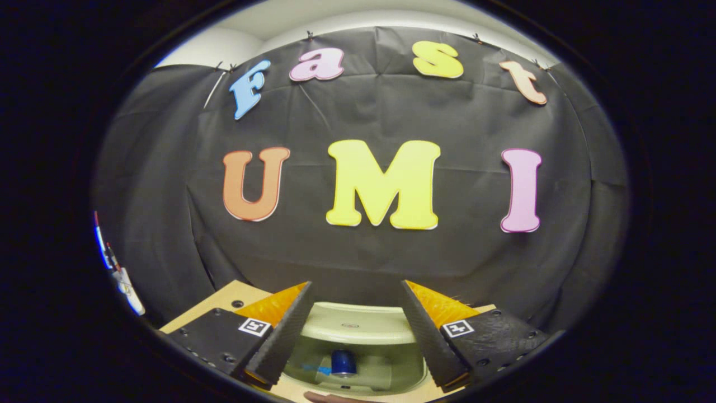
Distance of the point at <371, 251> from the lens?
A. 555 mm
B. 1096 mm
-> A
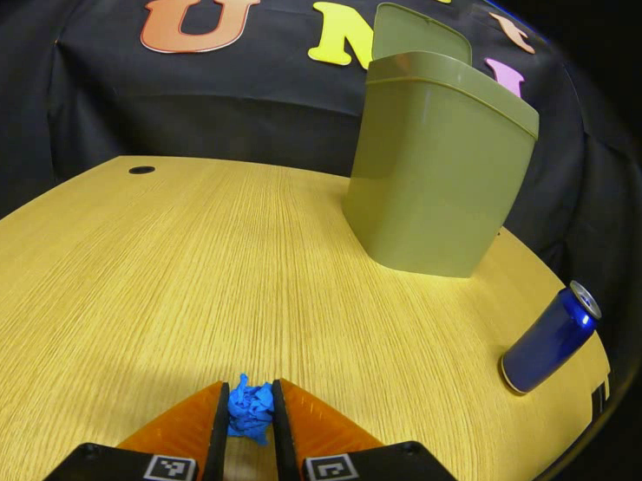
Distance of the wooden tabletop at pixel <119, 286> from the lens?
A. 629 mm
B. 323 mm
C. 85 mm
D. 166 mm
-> D
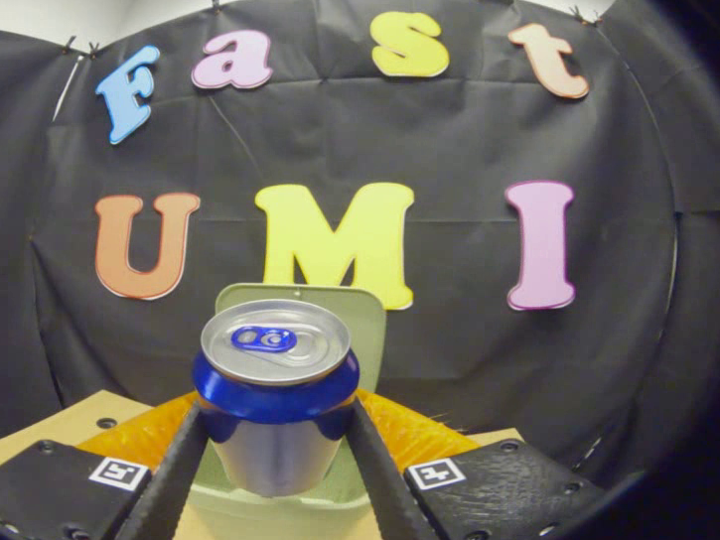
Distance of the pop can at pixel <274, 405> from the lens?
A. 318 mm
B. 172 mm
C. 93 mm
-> C
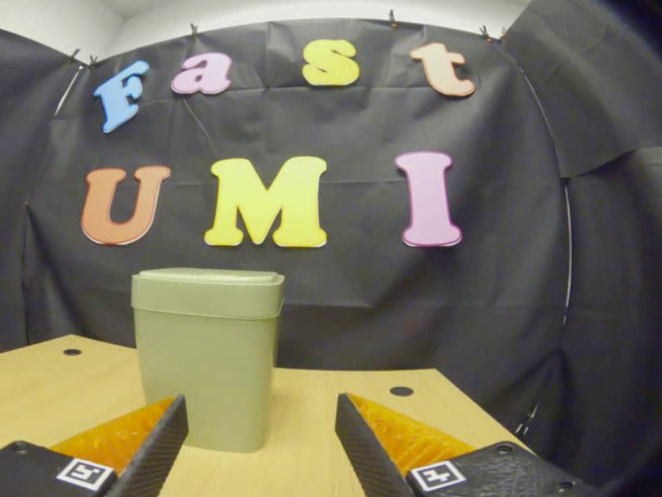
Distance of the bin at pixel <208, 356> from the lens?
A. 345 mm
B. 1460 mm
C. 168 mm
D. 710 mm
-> A
